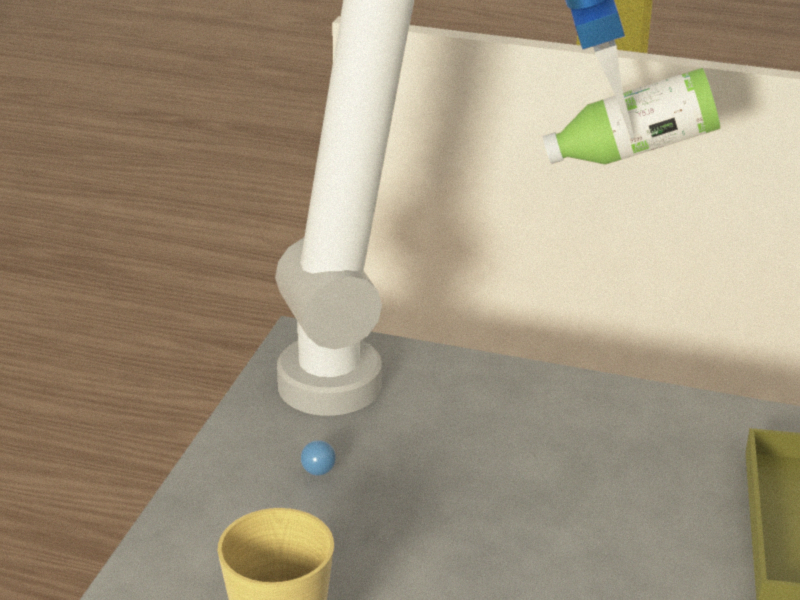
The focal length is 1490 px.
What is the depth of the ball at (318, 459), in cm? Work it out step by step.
Real size: about 3.1 cm
Edges: (318, 440), (318, 474)
Size in the image = 474 - 440 = 34 px
Depth = focal length * real size / size in the image = 1490 * 3.1 / 34 = 135.9 cm
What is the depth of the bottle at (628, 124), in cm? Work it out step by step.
Real size: about 16.9 cm
Edges: (546, 150), (712, 98)
Size in the image = sqrt((712 - 546)^2 + (150 - 98)^2) = 174 px
Depth = focal length * real size / size in the image = 1490 * 16.9 / 174 = 144.7 cm
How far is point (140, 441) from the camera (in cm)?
259.2
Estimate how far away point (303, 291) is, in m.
1.409
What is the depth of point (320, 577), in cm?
112.1
